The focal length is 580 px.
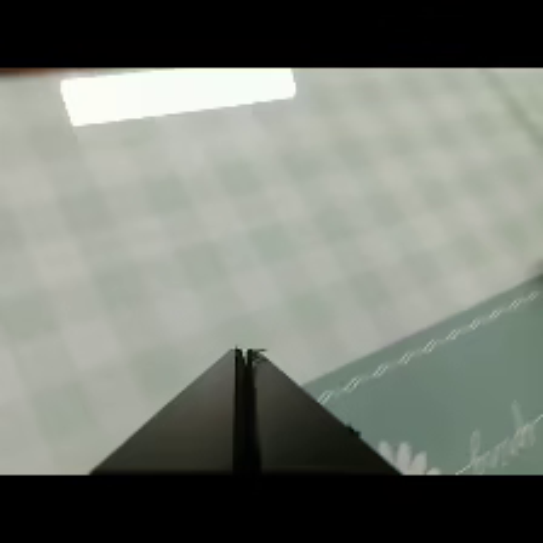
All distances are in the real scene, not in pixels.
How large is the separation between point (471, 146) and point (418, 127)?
0.079 m

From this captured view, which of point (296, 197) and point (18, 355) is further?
point (296, 197)

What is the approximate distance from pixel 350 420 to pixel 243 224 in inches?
8.08

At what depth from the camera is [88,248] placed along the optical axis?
49.1cm

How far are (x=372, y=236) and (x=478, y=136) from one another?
0.237m

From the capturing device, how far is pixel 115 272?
49.0 centimetres

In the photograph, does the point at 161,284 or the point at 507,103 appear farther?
the point at 507,103

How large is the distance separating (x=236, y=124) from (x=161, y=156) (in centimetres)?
9.3

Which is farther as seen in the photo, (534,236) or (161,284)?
(534,236)

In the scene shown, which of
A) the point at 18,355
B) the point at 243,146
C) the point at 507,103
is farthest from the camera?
the point at 507,103

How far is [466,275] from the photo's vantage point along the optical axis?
0.638m

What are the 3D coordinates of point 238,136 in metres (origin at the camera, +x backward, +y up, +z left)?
(-0.585, 0.145, 0.014)

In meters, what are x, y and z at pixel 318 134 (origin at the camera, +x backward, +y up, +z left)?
(-0.628, 0.158, -0.071)

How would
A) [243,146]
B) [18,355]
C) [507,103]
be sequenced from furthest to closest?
[507,103]
[243,146]
[18,355]

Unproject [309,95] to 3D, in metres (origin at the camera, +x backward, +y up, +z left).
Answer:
(-0.641, 0.204, -0.062)

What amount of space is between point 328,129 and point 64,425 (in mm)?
407

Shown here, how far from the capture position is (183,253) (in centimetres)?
52.2

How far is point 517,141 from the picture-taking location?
0.756m

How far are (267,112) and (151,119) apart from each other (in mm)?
128

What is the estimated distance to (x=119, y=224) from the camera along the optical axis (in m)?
0.511

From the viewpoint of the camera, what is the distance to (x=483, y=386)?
589 millimetres

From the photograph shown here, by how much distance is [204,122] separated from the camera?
22.63 inches

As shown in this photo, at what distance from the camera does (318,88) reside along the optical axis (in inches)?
25.60
